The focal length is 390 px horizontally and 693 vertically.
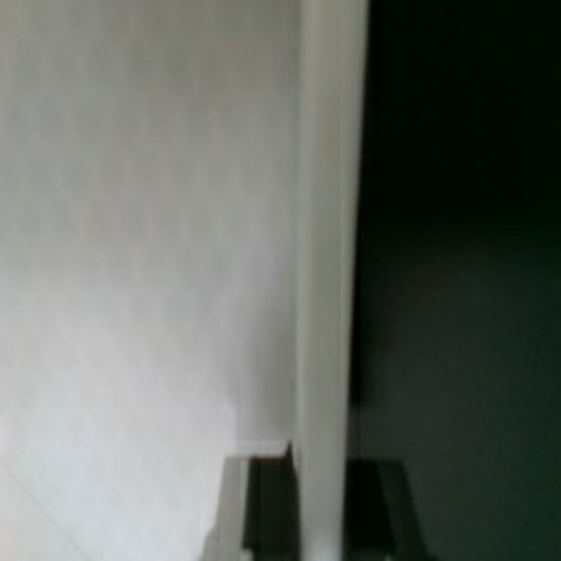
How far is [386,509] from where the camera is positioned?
9.5 cm
